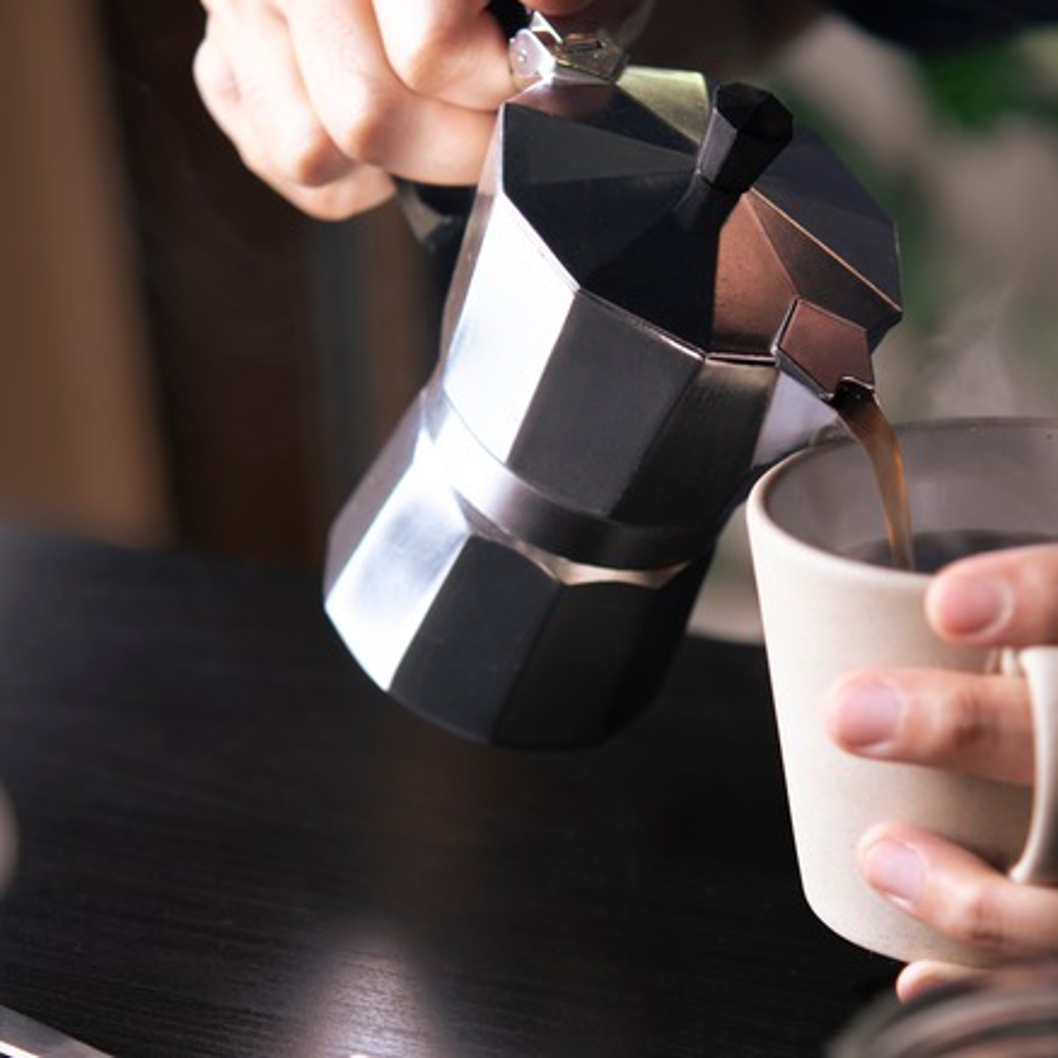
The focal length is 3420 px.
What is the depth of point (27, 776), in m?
0.760
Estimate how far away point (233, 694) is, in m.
0.809
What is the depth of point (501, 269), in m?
0.661
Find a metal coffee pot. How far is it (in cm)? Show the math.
Position in the image: (602, 394)
Endpoints: (450, 728), (747, 90)
Size in the image = sqrt((747 - 450)^2 + (728 - 90)^2) = 704 px
Physical size: about 13.7 cm
Depth = focal length * physical size / size in the image = 3420 * 13.7 / 704 = 66.6 cm
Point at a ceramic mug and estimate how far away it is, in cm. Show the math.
Position in the image: (892, 631)
Endpoints: (863, 945), (1047, 423)
Size in the image = sqrt((1047 - 863)^2 + (945 - 423)^2) = 553 px
Physical size: about 10.0 cm
Depth = focal length * physical size / size in the image = 3420 * 10.0 / 553 = 61.8 cm
